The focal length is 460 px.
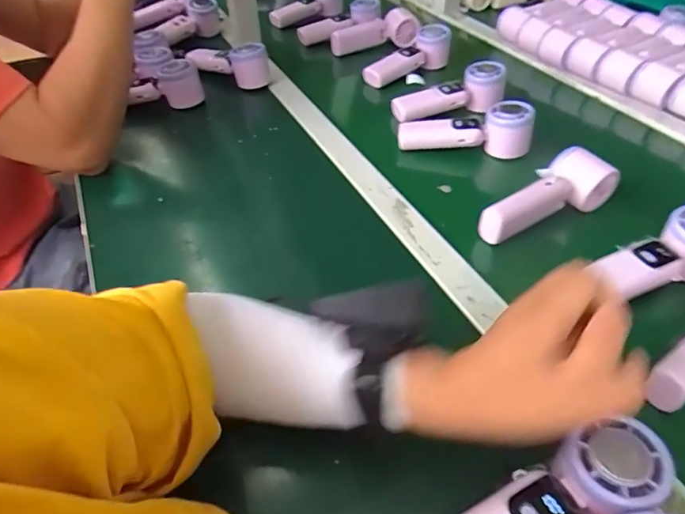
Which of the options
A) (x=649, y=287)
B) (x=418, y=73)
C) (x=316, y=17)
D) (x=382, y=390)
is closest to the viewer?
(x=382, y=390)

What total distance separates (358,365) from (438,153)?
0.400m

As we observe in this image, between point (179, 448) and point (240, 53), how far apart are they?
59.0cm

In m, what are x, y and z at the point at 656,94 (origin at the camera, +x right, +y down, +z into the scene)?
(0.449, -0.232, 0.657)

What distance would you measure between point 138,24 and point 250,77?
11.74 inches

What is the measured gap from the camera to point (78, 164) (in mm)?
557

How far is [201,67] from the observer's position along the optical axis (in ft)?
2.516

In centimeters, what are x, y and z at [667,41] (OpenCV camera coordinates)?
(52.0, -34.5, 73.7)

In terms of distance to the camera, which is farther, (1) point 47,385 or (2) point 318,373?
(2) point 318,373

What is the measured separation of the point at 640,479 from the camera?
26.2cm

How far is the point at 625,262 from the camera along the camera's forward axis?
1.376 ft

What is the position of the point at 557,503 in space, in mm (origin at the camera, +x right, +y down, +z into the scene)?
(126, 145, 272)

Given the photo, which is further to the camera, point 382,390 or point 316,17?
point 316,17

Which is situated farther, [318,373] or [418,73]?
[418,73]

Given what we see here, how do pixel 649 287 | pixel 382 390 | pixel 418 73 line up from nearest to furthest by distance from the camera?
pixel 382 390
pixel 649 287
pixel 418 73

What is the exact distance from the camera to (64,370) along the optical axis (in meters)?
0.192

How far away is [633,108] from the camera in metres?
0.672

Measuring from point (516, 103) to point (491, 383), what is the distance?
431 millimetres

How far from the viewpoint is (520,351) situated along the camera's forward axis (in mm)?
248

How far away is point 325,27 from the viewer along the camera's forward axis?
0.857m

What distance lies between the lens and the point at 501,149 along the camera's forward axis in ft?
1.923

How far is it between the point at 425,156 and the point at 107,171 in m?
0.407

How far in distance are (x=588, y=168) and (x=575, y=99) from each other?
0.324 meters
